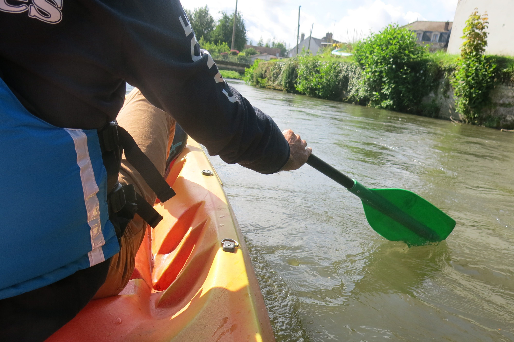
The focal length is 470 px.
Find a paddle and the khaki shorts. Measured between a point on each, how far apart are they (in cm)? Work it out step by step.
Paddle: at (394, 210), depth ≈ 181.1 cm
Khaki shorts: at (158, 151), depth ≈ 122.5 cm
Gap in the image plane ≈ 81.2 cm
Depth gap = 181.1 - 122.5 = 58.6 cm
Straight-line distance = sqrt(gap in the image plane^2 + depth gap^2) = sqrt(81.2^2 + 58.6^2) = 100.1 cm
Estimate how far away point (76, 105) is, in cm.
85.1
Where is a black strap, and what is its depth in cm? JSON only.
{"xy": [145, 167], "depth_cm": 106.4}
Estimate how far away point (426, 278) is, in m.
1.629
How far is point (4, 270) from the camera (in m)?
0.805
